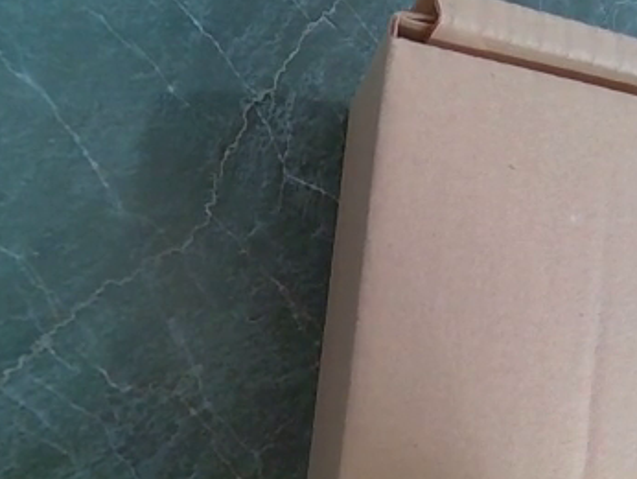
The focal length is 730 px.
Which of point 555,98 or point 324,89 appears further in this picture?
point 324,89

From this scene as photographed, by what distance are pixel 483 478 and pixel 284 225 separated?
0.056 m

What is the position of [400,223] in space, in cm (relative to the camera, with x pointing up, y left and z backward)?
(0.2, -1.1, -9.2)

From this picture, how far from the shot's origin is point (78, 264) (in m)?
0.101

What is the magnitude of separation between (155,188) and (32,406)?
0.034m

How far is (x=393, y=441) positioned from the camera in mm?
86

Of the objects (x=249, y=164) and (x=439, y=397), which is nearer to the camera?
(x=439, y=397)

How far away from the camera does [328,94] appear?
0.133 meters

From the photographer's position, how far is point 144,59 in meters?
0.110

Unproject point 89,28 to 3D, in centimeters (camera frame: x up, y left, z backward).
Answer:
(2.8, 3.1, -10.6)

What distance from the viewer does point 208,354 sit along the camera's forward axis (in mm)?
113

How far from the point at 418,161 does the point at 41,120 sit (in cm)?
4.9

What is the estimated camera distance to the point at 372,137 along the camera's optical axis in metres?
0.097

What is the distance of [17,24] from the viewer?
99 mm

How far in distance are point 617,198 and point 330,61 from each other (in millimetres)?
59

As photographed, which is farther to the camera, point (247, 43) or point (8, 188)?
point (247, 43)

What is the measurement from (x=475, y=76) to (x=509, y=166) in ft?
0.042

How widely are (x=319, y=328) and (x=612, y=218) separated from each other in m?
0.054

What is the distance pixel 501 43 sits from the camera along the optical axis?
98 mm

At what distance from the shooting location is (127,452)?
103mm

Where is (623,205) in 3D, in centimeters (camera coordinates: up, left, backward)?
(0.5, -4.3, -9.8)
